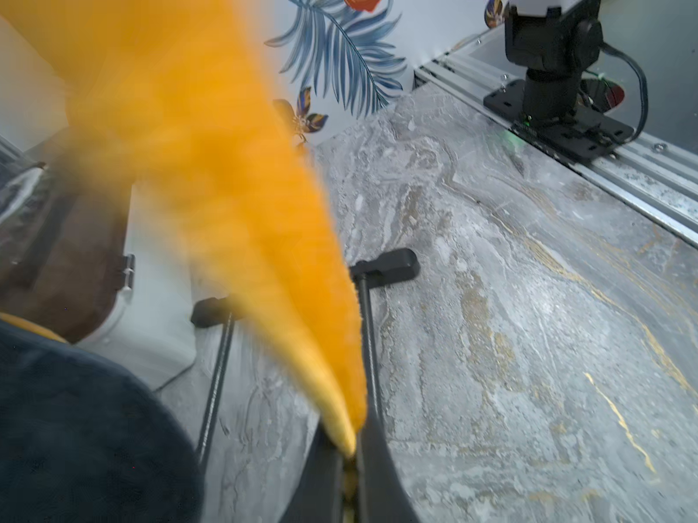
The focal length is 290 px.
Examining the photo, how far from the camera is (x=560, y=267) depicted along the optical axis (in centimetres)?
29.9

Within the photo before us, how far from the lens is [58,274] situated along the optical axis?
0.28 m

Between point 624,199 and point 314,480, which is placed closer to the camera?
point 314,480

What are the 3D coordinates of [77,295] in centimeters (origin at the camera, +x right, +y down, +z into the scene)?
(-25.7, 3.0, 28.2)

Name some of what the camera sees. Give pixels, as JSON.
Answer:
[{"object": "dark blue insole", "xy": [52, 430]}]

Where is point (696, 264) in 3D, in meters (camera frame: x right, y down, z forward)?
(0.314, 0.002, 0.260)

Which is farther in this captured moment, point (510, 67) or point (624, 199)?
point (510, 67)

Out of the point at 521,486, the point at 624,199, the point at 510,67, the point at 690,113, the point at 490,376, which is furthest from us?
the point at 510,67

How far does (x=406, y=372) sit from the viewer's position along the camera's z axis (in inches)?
11.62

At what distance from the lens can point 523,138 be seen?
0.41 metres

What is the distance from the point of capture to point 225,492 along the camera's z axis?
293 millimetres

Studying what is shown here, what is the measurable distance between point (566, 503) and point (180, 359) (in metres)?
0.40

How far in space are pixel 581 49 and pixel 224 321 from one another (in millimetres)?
530

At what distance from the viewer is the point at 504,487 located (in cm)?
22.7

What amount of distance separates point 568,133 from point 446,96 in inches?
8.89

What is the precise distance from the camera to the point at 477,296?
1.022 feet

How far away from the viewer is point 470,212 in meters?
0.37

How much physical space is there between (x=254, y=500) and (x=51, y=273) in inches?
10.75
